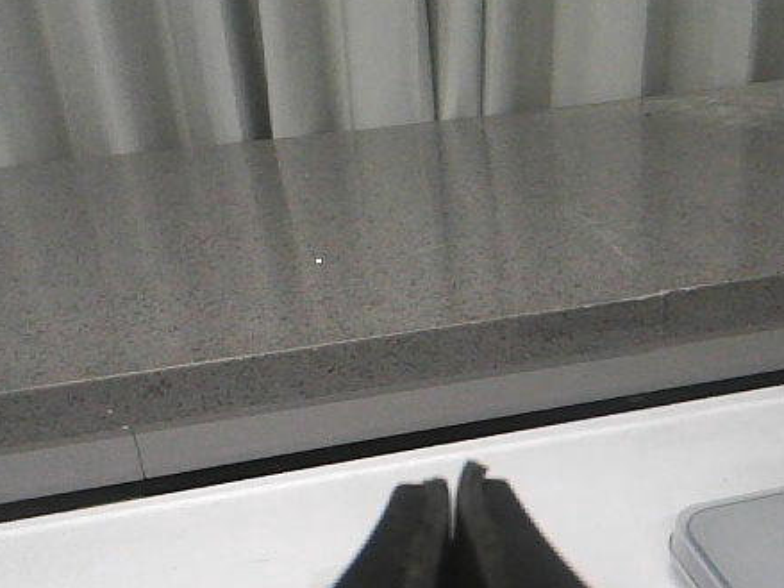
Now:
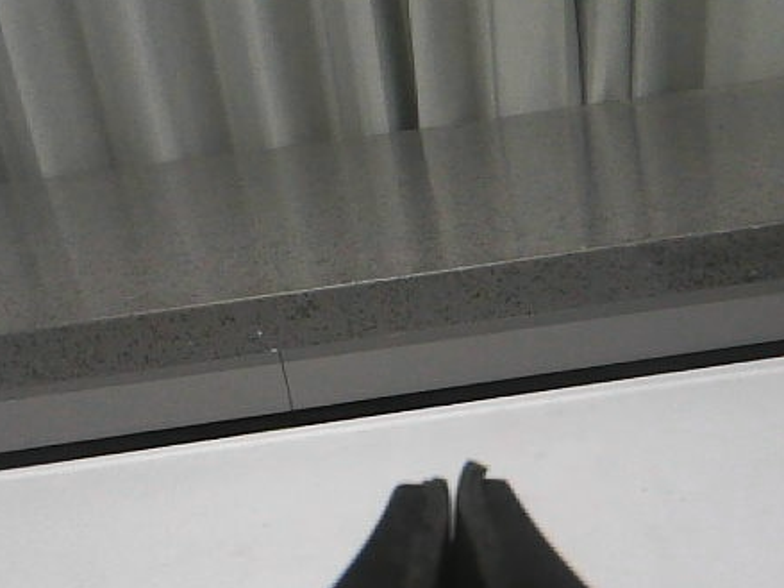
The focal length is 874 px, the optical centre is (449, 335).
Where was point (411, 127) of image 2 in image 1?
[265, 137]
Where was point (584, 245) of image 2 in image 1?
[433, 321]
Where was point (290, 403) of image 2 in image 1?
[142, 471]
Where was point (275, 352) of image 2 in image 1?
[127, 429]
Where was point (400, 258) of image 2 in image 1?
[256, 328]
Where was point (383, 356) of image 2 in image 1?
[238, 427]
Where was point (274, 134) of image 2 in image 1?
[117, 139]
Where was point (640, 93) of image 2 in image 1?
[491, 111]
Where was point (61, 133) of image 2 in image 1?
out of view
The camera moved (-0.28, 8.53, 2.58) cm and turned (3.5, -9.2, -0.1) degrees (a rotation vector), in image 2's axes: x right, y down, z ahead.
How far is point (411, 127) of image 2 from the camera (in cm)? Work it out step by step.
In image 1: (265, 137)
Lens distortion: small
Without the rotation = (265, 137) rotated by (-3.5, 9.2, 0.1) degrees = (410, 196)
Disparity in y = 196 − 127 = 69 px
Pixels from centre = 196 − 335 = -139 px
Depth = (focal length × move down − pixels from centre × move ahead) ÷ disparity = (874 × 8.53 − (-139) × 2.58) ÷ 69 = (7455.22 − (-358.62)) ÷ 69 = 7813.84 ÷ 69 = 113.2 cm
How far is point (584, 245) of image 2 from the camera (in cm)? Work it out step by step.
In image 1: (433, 321)
Lens distortion: small
Without the rotation = (433, 321) rotated by (-3.5, 9.2, 0.1) degrees = (574, 375)
Disparity in y = 375 − 245 = 130 px
Pixels from centre = 375 − 335 = 40 px
Depth = (focal length × move down − pixels from centre × move ahead) ÷ disparity = (874 × 8.53 − 40 × 2.58) ÷ 130 = (7455.22 − 103.2) ÷ 130 = 7352.02 ÷ 130 = 56.6 cm
